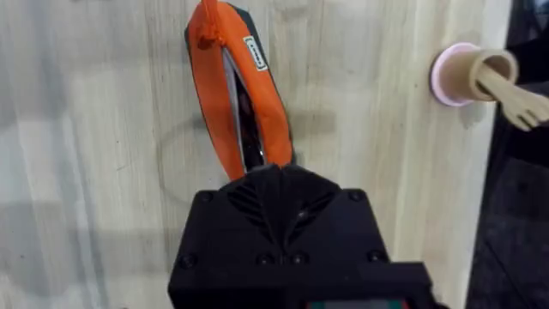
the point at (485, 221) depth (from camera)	149.9 cm
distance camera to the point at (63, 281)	39.9 cm
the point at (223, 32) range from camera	27.3 cm
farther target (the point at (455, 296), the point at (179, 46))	The point at (455, 296)
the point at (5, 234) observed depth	37.5 cm
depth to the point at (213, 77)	29.6 cm
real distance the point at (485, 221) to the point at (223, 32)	166.8 cm
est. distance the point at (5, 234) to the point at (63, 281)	8.7 cm
